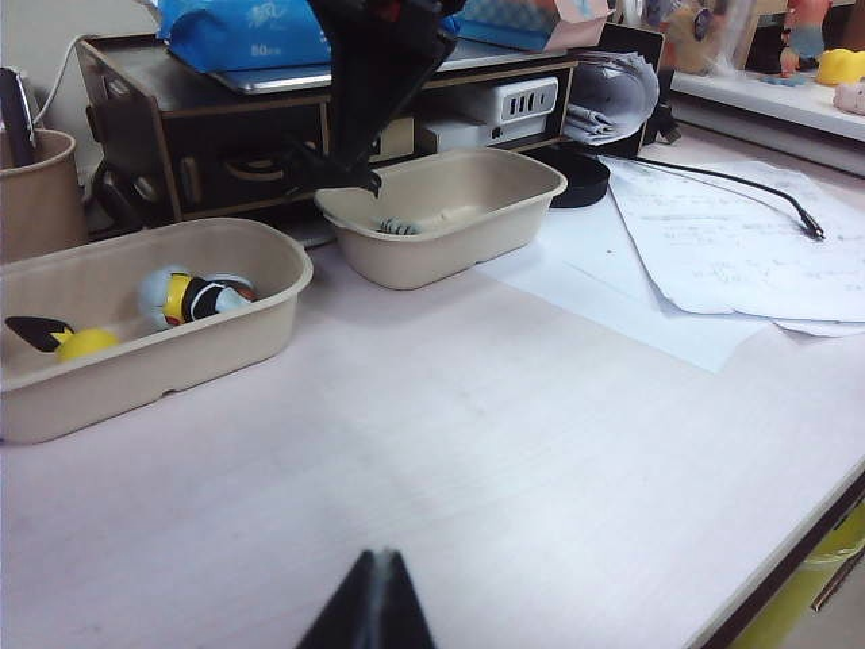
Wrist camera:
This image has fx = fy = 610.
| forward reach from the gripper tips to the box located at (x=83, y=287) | 25.3 centimeters |
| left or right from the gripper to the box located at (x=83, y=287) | Left |
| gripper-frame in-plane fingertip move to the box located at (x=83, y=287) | Left: 20.0 centimeters, down: 7.2 centimeters |
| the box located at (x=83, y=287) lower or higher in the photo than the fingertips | Higher |
